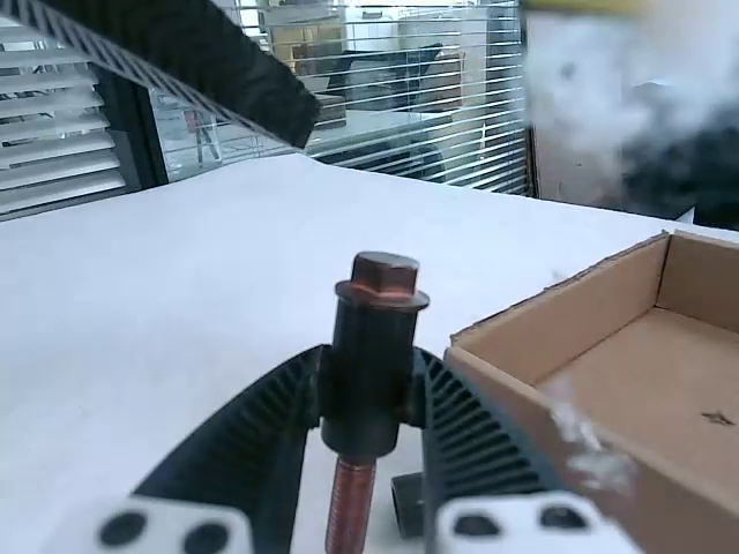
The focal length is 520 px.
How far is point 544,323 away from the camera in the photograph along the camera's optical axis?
217 millimetres

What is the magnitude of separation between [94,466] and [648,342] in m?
0.244

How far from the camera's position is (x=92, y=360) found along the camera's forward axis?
0.868 feet

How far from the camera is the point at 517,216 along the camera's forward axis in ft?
1.429

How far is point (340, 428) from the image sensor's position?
0.117 meters

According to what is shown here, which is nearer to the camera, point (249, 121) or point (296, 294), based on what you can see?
point (249, 121)

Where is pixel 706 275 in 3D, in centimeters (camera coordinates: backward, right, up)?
(-25.4, 15.9, 0.1)

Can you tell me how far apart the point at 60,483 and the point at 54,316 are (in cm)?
15.3

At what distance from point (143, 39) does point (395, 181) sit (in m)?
0.467

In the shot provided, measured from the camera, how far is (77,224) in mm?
478

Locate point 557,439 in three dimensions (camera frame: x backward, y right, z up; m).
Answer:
(-0.152, 0.052, -0.047)

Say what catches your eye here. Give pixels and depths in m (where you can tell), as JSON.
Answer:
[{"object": "thread", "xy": [345, 508]}, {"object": "bolt", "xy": [383, 277], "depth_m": 0.108}, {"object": "held sleeve", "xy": [372, 336], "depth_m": 0.109}]

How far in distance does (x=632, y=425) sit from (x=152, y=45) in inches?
7.83

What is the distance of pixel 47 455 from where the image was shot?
20.3 centimetres

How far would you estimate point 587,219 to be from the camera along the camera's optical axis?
41.8cm

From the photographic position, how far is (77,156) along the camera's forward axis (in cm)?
60.7

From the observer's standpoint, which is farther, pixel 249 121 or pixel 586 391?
pixel 586 391

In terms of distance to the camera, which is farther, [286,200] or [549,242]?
[286,200]
